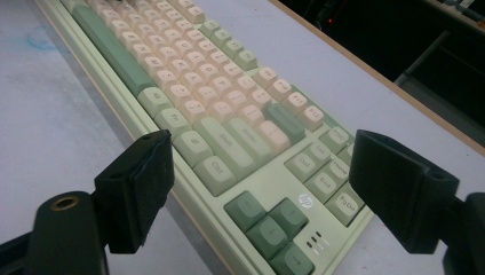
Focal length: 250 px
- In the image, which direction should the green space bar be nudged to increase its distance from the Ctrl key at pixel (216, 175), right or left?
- Left.
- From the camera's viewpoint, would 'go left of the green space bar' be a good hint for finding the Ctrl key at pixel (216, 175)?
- No.
